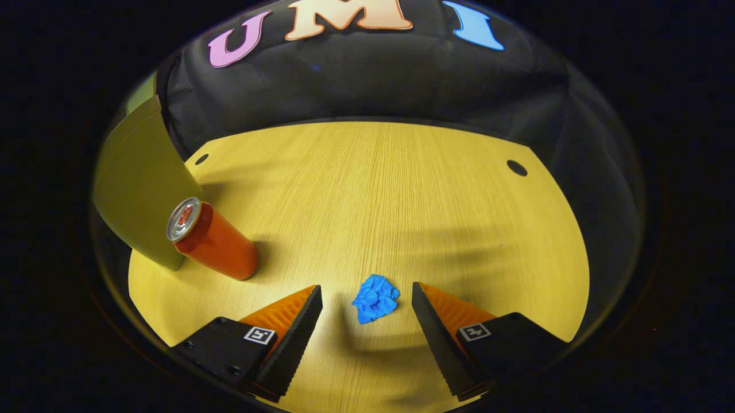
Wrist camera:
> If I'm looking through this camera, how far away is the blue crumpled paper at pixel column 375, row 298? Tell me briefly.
The blue crumpled paper at pixel column 375, row 298 sits about 5.8 inches away.
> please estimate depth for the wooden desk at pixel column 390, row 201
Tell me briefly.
Its depth is about 9.0 inches.
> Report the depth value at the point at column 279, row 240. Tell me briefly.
I'd say 8.0 inches.
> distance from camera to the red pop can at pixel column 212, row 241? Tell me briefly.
Depth: 4.6 inches.
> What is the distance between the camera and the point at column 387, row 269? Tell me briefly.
It's about 7.1 inches away.
